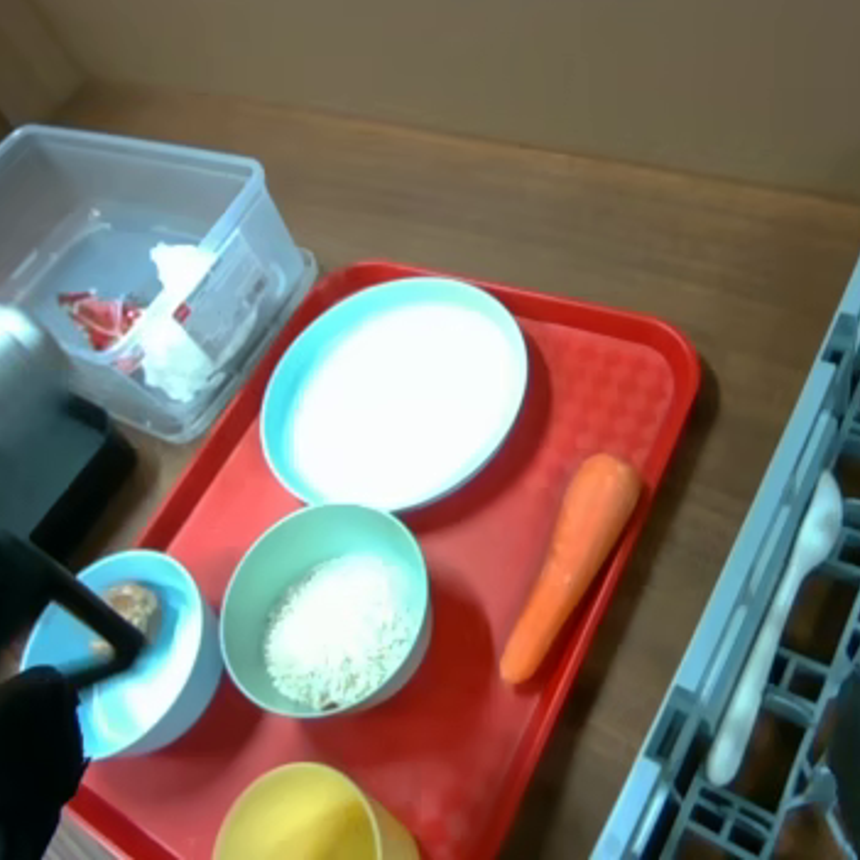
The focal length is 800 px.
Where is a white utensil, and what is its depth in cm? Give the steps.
Position in the image: (822, 518)
Edges: (715, 783), (837, 486)
Size in pixels = sqrt((837 - 715)^2 + (783 - 486)^2) = 321 px
Physical size: about 14.9 cm
Depth = focal length * physical size / size in pixels = 800 * 14.9 / 321 = 37.1 cm
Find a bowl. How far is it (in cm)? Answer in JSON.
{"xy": [331, 530], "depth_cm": 45.9}
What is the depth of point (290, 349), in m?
0.56
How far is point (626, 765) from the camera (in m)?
0.38
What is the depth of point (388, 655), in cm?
42.7
